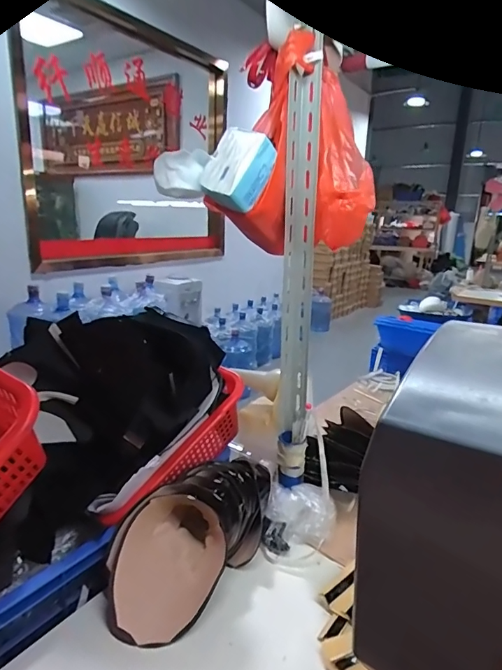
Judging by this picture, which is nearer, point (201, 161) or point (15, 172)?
point (201, 161)

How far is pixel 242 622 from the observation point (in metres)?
0.532

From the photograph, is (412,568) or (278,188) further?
(278,188)

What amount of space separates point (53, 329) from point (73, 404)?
0.138m

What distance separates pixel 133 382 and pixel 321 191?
1.345 ft

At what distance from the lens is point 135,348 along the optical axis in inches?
27.53

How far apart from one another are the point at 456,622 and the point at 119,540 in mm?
505

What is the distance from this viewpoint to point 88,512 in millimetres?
591

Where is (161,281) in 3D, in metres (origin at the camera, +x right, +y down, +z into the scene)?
(-0.558, -0.335, 2.725)

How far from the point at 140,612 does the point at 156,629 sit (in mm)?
28

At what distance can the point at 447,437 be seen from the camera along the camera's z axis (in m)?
0.132

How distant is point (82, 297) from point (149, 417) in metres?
1.859

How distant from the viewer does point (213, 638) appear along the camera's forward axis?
0.510 metres

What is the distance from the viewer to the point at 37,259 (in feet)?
7.626

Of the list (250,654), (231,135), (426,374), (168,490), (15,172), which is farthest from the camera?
(15,172)

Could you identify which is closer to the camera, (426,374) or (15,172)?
(426,374)

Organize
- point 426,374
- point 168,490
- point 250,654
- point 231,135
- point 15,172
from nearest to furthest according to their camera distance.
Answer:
point 426,374 < point 250,654 < point 231,135 < point 168,490 < point 15,172

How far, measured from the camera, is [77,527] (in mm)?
597

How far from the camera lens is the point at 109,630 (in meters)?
0.505

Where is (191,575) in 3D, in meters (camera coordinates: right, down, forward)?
(-0.078, 0.316, 0.572)

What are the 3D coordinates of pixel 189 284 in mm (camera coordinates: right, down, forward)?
(-407, -337, 2900)

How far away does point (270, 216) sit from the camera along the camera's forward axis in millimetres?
605

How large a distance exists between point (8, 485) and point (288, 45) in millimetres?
647
